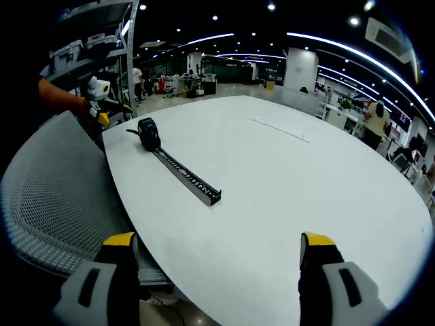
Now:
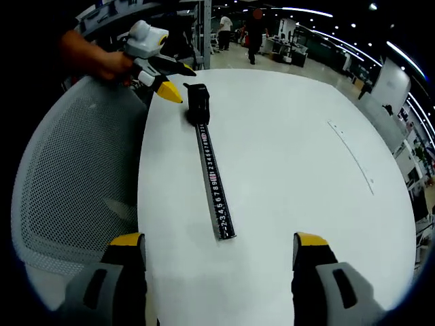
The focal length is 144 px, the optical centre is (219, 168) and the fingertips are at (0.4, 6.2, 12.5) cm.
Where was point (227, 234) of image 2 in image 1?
[214, 196]
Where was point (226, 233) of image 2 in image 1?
[214, 196]
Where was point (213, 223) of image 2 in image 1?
[200, 197]
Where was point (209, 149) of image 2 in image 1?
[169, 158]
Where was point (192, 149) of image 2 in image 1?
[155, 165]
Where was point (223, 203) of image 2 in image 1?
[198, 181]
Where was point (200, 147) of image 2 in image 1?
[162, 160]
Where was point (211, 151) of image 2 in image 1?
[172, 159]
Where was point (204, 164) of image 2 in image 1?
[171, 168]
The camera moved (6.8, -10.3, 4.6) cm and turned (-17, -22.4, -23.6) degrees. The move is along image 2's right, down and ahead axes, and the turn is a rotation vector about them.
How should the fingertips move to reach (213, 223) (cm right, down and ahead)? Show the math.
Same point in image 1: (200, 197)
Lens distortion: small
With the camera's turn undone = (200, 197) rotated by (17, 22.4, 23.6) degrees = (255, 156)
Shift in y = 156 − 223 = -67 px
Pixels from centre = 156 − 168 = -12 px
Depth = (focal length × move down − pixels from centre × move ahead) / shift = (144 × (-10.3) − (-12) × 4.6) / (-67) = (-1483.2 − (-55.2)) / (-67) = -1428 / (-67) = 21.3 cm
Right of the camera ≈ -1.0 cm
Down from the camera ≈ 8.7 cm
From the fingertips = (right, down, depth) − fingertips = (-1.0, 8.7, 21.3) − (0.4, 6.2, 12.5) = (-1.4, 2.5, 8.8) cm
Between the fingers? no
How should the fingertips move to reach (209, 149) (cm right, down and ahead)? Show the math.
Same point in image 1: (169, 158)
Lens distortion: small
With the camera's turn undone = (169, 158) rotated by (17, 22.4, 23.6) degrees = (242, 106)
Shift in y = 106 − 149 = -43 px
Pixels from centre = 106 − 168 = -62 px
Depth = (focal length × move down − pixels from centre × move ahead) / shift = (144 × (-10.3) − (-62) × 4.6) / (-43) = (-1483.2 − (-285.2)) / (-43) = -1198 / (-43) = 27.9 cm
Right of the camera ≈ -2.1 cm
Down from the camera ≈ -3.7 cm
From the fingertips = (right, down, depth) − fingertips = (-2.1, -3.7, 27.9) − (0.4, 6.2, 12.5) = (-2.5, -9.9, 15.4) cm
Between the fingers? no
